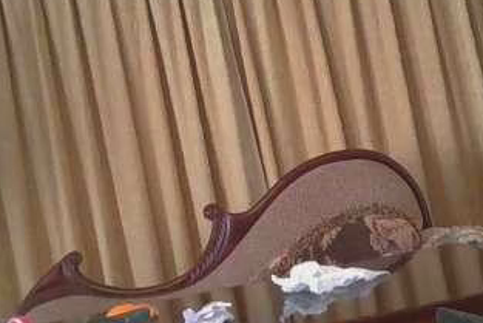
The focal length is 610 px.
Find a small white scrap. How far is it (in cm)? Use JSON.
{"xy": [212, 316], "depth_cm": 79.7}
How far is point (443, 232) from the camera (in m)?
2.065
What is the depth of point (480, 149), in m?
2.905
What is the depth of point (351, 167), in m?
2.323
